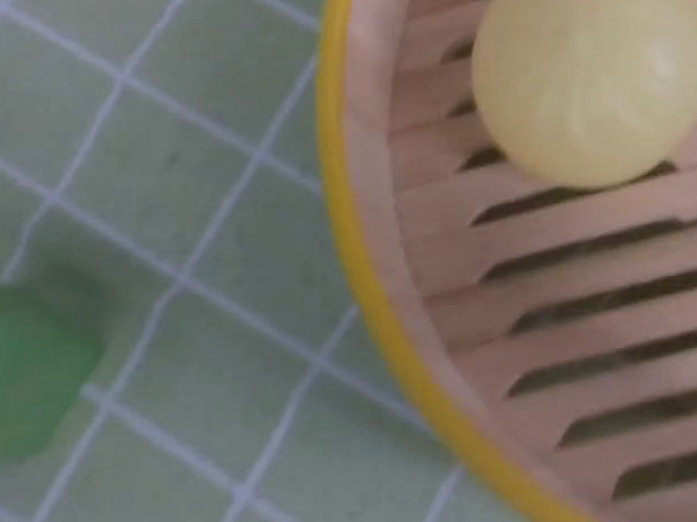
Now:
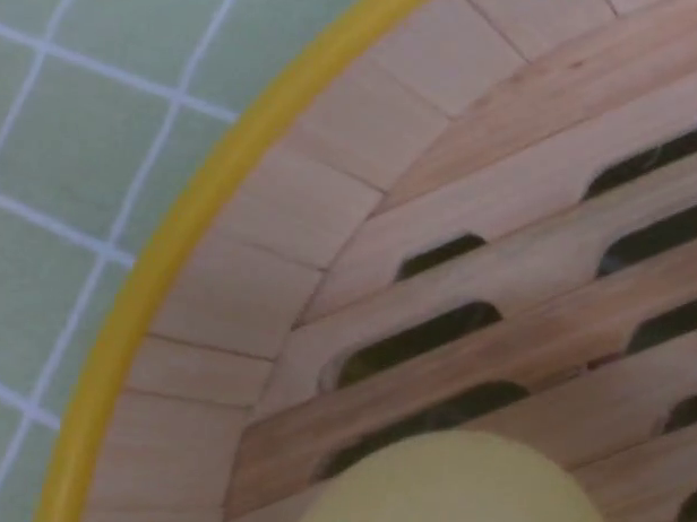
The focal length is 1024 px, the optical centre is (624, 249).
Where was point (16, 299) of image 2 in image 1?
out of view
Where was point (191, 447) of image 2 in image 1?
out of view
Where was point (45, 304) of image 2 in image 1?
out of view
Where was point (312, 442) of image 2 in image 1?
out of view
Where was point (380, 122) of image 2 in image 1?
out of view
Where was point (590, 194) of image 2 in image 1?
out of view
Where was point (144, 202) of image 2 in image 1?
out of view
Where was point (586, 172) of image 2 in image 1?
out of view
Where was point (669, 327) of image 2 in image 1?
out of view
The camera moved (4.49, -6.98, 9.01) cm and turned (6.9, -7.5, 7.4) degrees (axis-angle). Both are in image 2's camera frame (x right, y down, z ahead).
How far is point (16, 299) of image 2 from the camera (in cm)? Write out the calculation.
Same point in image 1: out of view, so can't triangulate
Estimated depth ≈ 24.8 cm
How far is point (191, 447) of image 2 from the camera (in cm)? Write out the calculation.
Same point in image 1: out of view, so can't triangulate
Estimated depth ≈ 17.0 cm
